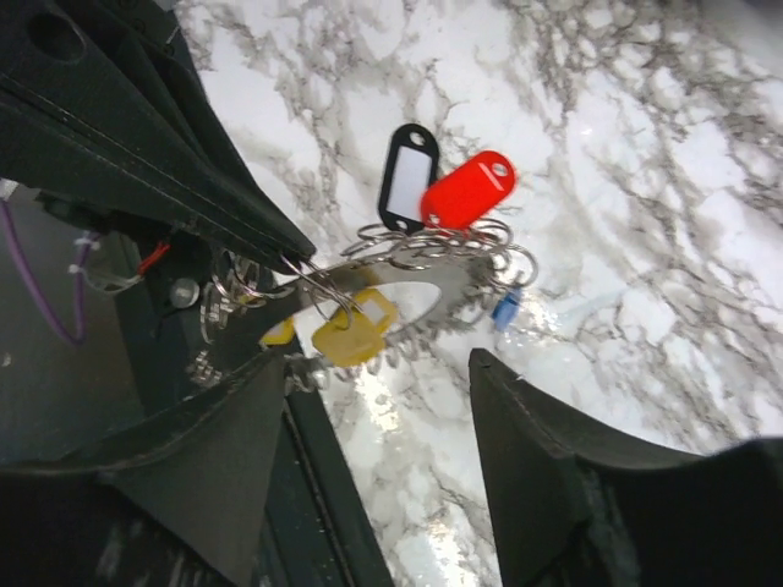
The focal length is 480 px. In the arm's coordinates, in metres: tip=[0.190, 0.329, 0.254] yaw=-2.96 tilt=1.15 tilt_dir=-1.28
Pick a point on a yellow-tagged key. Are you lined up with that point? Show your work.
Yellow-tagged key: at (349, 347)
Going straight down, the gripper lands at: (458, 399)
Gap right in the image ~ -0.016 m
Gap up in the image ~ 0.008 m
Image right, in the arm's axes = (cos(yaw), sin(yaw)) = (cos(-2.96), sin(-2.96)) = (-0.984, -0.181)
Image up, in the arm's axes = (-sin(yaw), cos(yaw)) = (0.181, -0.984)
Move = gap right * image right + gap up * image up = -0.016 * (-0.984, -0.181) + 0.008 * (0.181, -0.984) = (0.017, -0.005) m
Target = tip + move = (0.190, 0.329) + (0.017, -0.005) = (0.207, 0.324) m
Distance to move = sqrt(0.017**2 + (-0.005)**2) = 0.018 m
Lined up (within 0.02 m)? 0.018 < 0.02, so yes
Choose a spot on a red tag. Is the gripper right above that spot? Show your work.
Red tag: at (480, 184)
Going straight down, the gripper lands at: (458, 399)
Gap right in the image ~ 0.034 m
Gap up in the image ~ 0.075 m
Image right, in the arm's axes = (cos(yaw), sin(yaw)) = (cos(-2.96), sin(-2.96)) = (-0.984, -0.181)
Image up, in the arm's axes = (-sin(yaw), cos(yaw)) = (0.181, -0.984)
Move = gap right * image right + gap up * image up = 0.034 * (-0.984, -0.181) + 0.075 * (0.181, -0.984) = (-0.020, -0.080) m
Target = tip + move = (0.190, 0.329) + (-0.020, -0.080) = (0.170, 0.249) m
Distance to move = sqrt((-0.020)**2 + (-0.080)**2) = 0.082 m
Lined up (within 0.02 m)? 0.082 >= 0.02, so no
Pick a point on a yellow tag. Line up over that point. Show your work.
Yellow tag: at (282, 335)
Going straight down, the gripper lands at: (458, 399)
Gap right in the image ~ -0.034 m
Gap up in the image ~ 0.010 m
Image right, in the arm's axes = (cos(yaw), sin(yaw)) = (cos(-2.96), sin(-2.96)) = (-0.984, -0.181)
Image up, in the arm's axes = (-sin(yaw), cos(yaw)) = (0.181, -0.984)
Move = gap right * image right + gap up * image up = -0.034 * (-0.984, -0.181) + 0.010 * (0.181, -0.984) = (0.035, -0.004) m
Target = tip + move = (0.190, 0.329) + (0.035, -0.004) = (0.225, 0.325) m
Distance to move = sqrt(0.035**2 + (-0.004)**2) = 0.035 m
Lined up to begin with (within 0.02 m)? 0.035 >= 0.02, so no
